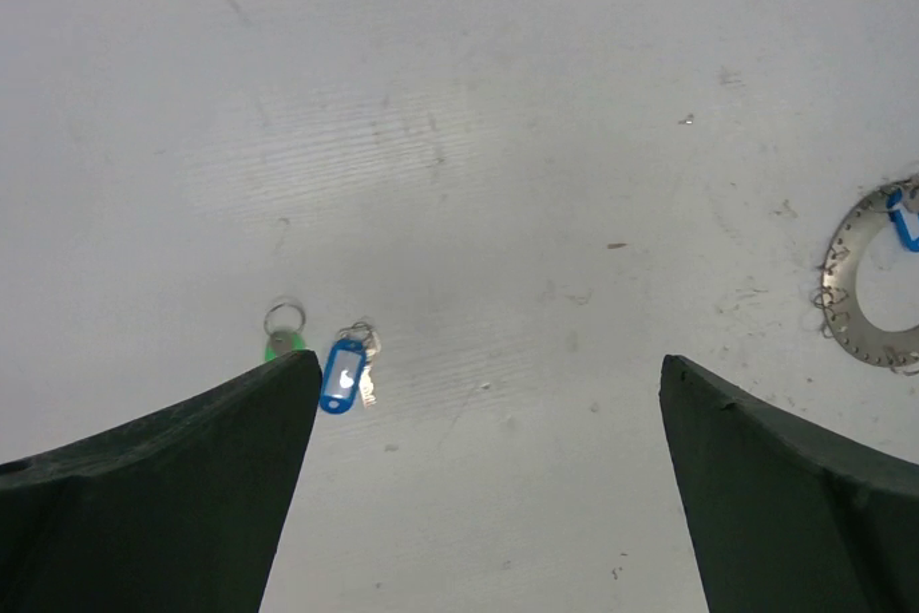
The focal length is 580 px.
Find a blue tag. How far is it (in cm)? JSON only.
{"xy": [347, 352], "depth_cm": 35.0}
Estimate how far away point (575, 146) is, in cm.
36.0
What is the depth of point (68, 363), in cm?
32.4
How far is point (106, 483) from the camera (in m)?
0.072
